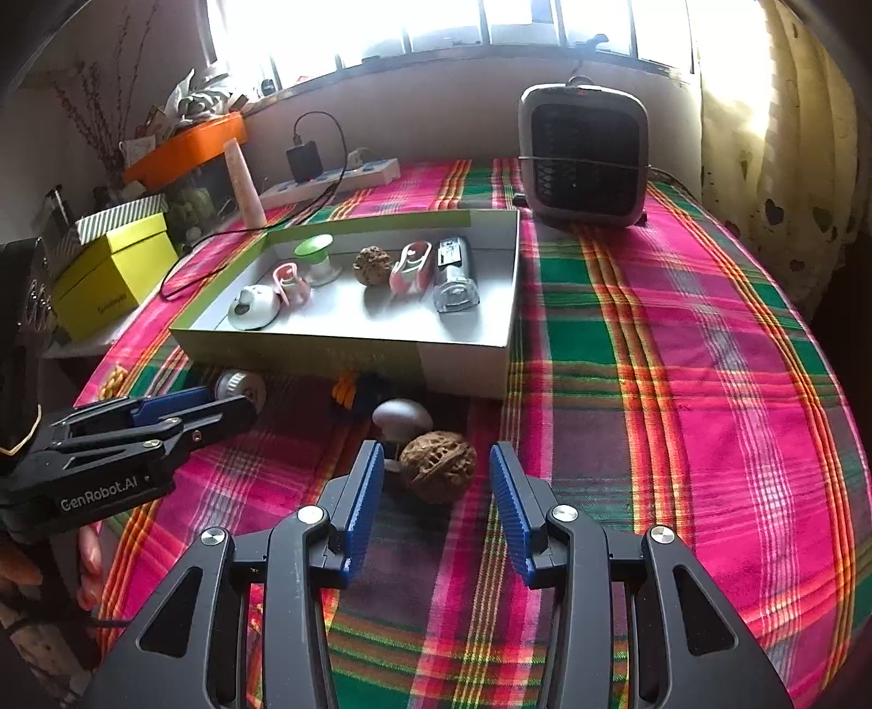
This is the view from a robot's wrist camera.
what's the camera-frame offset from the pink clip near (292, 289) to the walnut near (437, 461) (left/right, up/down, forward/back)? Report lengths in meters.
right: 0.110, down: 0.094, back: 0.121
Is the 0.01 m finger gap wide enough to fit the walnut? Return a boolean.
false
